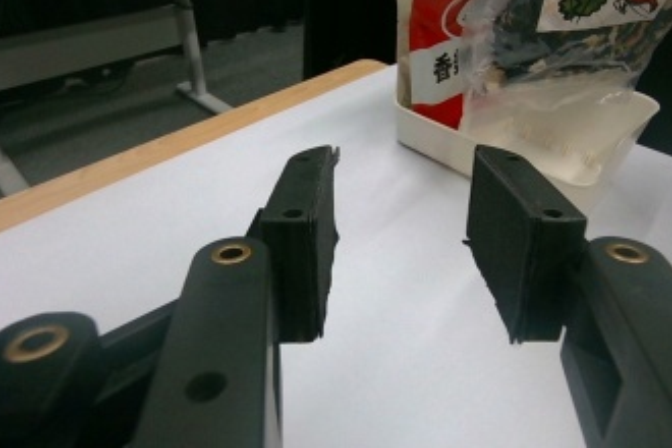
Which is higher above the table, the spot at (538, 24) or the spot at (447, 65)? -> The spot at (538, 24)
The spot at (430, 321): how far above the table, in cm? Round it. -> ~0 centimetres
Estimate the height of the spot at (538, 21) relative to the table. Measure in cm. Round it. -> ~18 centimetres
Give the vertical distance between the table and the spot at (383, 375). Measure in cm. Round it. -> ~0 centimetres
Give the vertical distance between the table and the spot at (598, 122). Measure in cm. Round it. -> ~6 centimetres
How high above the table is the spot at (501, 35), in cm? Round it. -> ~17 centimetres
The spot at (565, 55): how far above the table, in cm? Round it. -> ~16 centimetres
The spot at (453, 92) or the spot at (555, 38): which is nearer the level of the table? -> The spot at (453, 92)
